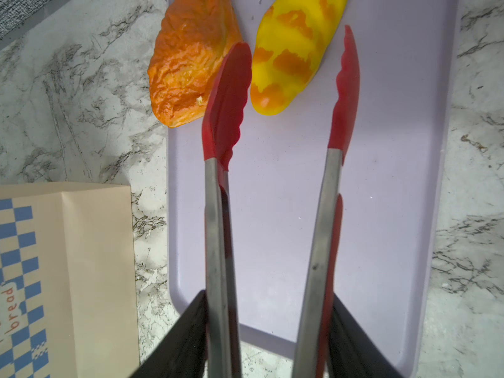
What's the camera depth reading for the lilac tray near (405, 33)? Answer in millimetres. Roughly 171 mm from the viewpoint.
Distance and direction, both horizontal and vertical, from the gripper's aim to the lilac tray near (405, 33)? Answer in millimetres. Adjust 110 mm to the right and 113 mm up.
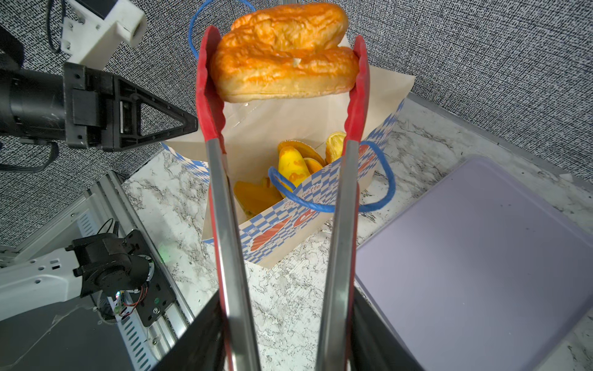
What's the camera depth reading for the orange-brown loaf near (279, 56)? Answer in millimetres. Roughly 112 mm from the viewpoint.
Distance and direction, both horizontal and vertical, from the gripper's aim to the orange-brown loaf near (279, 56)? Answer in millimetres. Adjust 6 mm to the left and 94 mm up.
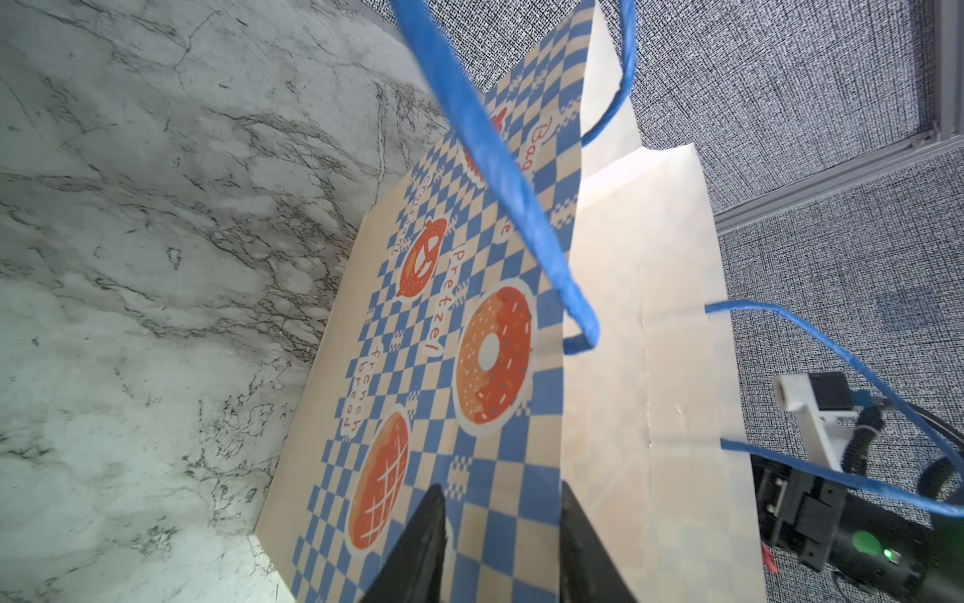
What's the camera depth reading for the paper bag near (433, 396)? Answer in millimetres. Roughly 133 mm from the viewpoint.
